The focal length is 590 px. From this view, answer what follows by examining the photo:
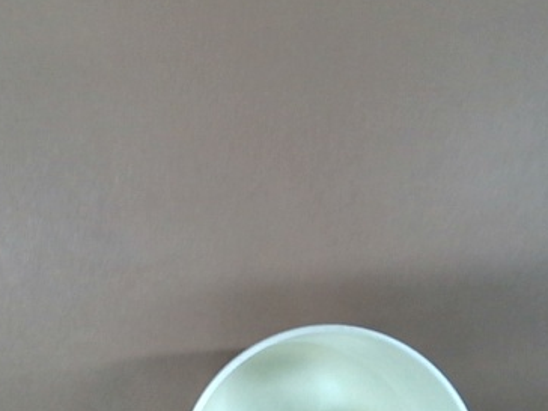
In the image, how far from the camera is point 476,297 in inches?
9.14

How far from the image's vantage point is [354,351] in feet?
0.611

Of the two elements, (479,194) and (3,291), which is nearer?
(3,291)

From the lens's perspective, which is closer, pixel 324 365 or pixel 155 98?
pixel 324 365

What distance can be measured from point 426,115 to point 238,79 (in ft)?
0.248

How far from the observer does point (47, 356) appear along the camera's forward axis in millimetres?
214

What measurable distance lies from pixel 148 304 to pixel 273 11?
4.96 inches

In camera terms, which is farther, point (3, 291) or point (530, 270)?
point (530, 270)

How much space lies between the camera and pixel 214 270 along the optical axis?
0.224 meters

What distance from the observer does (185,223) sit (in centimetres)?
22.5

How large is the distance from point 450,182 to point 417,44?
57 millimetres

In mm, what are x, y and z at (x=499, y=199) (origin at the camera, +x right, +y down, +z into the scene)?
(88, -2, 238)

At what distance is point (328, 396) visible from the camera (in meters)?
0.205

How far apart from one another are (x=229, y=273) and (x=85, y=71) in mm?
98

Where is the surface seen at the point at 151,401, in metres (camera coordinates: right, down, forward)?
(-0.047, 0.075, 0.215)

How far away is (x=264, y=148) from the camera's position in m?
0.232

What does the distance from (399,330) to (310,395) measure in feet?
0.149

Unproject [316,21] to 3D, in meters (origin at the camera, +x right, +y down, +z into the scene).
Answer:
(0.016, -0.072, 0.240)

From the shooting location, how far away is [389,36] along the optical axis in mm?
242

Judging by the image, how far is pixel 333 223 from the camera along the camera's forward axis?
0.757 feet
